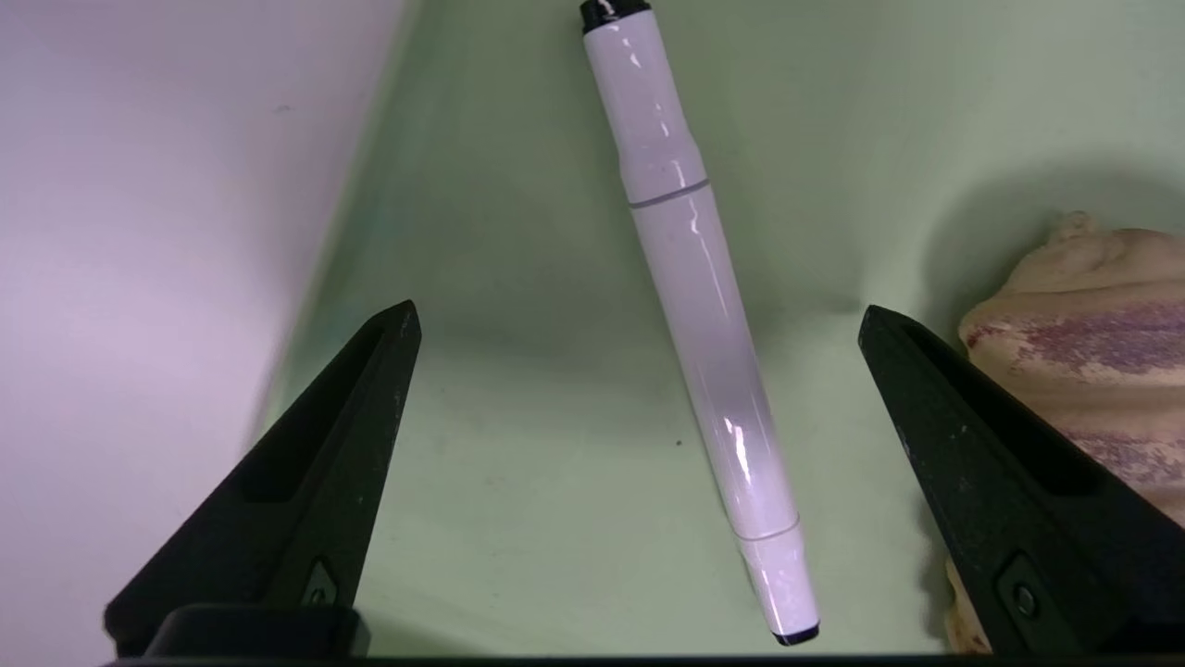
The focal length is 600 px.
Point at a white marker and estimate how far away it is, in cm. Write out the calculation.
Location: (694, 314)
Edge pixels: (669, 328), (743, 306)
Size in the image = √((743 - 669)² + (328 - 306)²) = 77 px
Physical size ≈ 1.6 cm
Distance from the camera = focal length · physical size / size in the image = 600 · 1.6 / 77 = 12.5 cm
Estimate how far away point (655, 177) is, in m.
0.114
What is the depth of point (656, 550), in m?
0.155
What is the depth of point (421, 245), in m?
0.129
